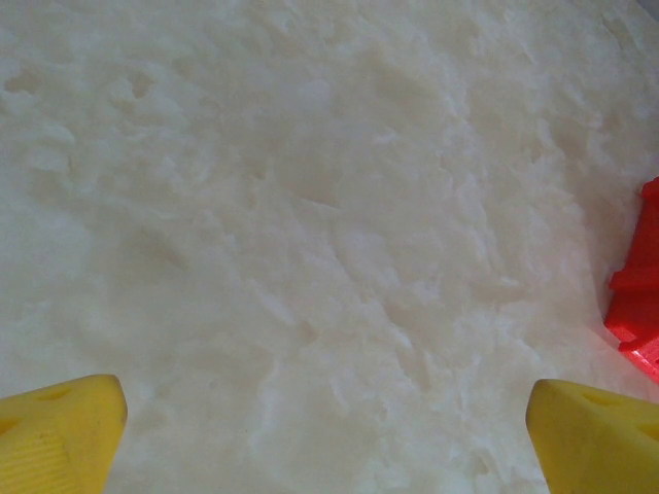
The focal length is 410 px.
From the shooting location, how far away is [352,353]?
0.677 ft

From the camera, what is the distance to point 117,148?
0.188m

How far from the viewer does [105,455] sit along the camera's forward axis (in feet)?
0.289

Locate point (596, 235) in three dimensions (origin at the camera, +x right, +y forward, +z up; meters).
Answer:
(0.198, 0.290, 0.011)

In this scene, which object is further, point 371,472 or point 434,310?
point 434,310

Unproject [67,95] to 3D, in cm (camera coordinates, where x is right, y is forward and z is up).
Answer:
(-11.8, 18.5, 7.2)

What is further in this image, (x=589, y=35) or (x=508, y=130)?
(x=589, y=35)

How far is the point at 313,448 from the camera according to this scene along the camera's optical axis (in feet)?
0.622

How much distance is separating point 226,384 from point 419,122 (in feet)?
0.623

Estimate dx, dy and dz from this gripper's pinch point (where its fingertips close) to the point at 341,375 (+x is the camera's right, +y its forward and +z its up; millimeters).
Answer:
(9, 108, -28)

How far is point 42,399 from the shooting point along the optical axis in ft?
0.255

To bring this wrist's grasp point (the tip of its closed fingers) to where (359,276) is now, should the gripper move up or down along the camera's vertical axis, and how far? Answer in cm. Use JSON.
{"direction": "up", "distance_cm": 2.0}

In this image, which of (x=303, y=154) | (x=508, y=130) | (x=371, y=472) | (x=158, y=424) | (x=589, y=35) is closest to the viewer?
(x=158, y=424)

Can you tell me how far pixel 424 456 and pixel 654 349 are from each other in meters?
0.150

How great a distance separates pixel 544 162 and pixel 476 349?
14.9 centimetres

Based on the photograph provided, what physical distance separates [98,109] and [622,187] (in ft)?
1.188

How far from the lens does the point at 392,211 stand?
233 millimetres

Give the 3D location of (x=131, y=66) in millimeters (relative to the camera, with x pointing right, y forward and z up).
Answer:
(-95, 199, 91)

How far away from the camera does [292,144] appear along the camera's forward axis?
0.220 m

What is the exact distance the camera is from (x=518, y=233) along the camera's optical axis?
0.866 feet

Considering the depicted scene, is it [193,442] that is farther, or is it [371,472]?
[371,472]

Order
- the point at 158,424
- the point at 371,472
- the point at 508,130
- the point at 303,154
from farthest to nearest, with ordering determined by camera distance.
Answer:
1. the point at 508,130
2. the point at 303,154
3. the point at 371,472
4. the point at 158,424

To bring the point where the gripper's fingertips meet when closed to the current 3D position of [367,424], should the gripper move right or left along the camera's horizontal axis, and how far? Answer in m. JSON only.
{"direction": "right", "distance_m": 0.021}

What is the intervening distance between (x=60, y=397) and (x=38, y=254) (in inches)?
4.50

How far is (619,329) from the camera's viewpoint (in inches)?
10.36

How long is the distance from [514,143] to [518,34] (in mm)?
97

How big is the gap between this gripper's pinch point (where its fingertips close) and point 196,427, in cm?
10.7
